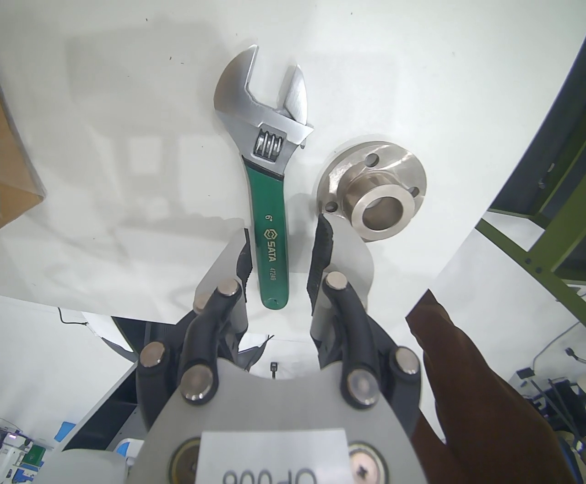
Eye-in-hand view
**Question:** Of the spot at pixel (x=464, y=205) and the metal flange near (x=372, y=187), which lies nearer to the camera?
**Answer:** metal flange near (x=372, y=187)

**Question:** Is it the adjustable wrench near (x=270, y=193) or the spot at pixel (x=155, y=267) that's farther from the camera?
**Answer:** spot at pixel (x=155, y=267)

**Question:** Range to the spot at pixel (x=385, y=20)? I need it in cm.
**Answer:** 7.8

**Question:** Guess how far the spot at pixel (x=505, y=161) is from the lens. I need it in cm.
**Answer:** 10.7

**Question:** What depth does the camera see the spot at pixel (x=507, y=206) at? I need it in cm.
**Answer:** 65.3

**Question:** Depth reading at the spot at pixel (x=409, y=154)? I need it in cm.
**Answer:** 10.2

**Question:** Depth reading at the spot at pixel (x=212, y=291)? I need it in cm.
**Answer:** 8.7

